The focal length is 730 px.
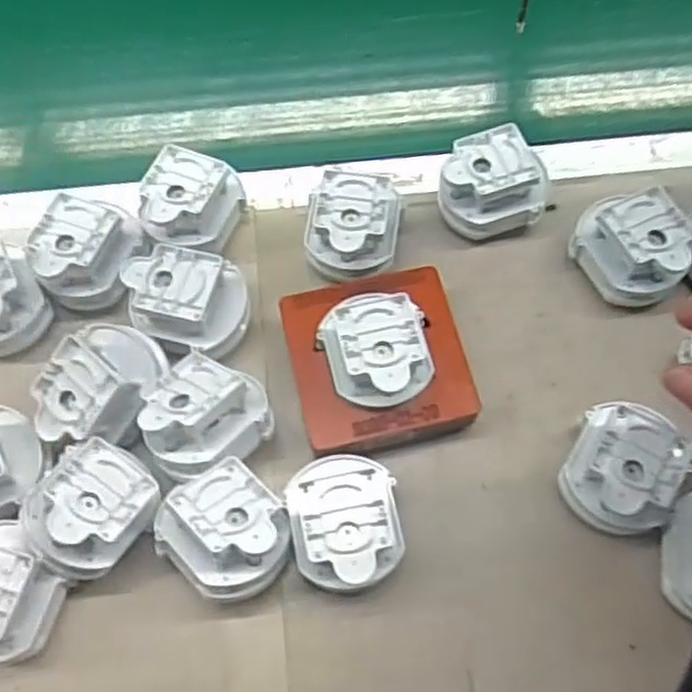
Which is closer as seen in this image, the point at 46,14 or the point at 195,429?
the point at 195,429

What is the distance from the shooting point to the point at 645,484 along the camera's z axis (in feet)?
1.231

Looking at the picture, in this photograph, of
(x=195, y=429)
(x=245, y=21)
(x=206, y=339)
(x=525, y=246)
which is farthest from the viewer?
(x=245, y=21)

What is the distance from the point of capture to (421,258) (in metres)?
0.484

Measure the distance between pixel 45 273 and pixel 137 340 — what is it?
6.8cm

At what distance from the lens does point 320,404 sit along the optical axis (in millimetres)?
418

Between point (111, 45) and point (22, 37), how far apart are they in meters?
0.097

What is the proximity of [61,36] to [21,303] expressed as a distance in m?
0.497

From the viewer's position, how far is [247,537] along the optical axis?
0.360 meters

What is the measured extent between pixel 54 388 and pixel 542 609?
0.295 m

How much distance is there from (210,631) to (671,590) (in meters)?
0.248

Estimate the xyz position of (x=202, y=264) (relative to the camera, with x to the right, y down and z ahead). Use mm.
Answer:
(-84, -48, 433)

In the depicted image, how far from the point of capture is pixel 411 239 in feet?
1.619

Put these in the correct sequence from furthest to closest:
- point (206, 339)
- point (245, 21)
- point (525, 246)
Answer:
point (245, 21)
point (525, 246)
point (206, 339)

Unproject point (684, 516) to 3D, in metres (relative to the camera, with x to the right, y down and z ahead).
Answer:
(0.179, 0.090, 0.384)

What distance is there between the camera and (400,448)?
17.01 inches

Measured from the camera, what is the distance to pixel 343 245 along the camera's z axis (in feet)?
1.426

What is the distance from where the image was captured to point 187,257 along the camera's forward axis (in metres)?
0.435

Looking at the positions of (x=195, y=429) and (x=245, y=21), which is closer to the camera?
(x=195, y=429)

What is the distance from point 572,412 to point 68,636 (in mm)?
313

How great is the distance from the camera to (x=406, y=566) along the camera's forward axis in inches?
15.94

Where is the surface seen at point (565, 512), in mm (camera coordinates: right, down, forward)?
(126, 96, 419)

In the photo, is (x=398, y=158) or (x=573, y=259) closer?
(x=573, y=259)
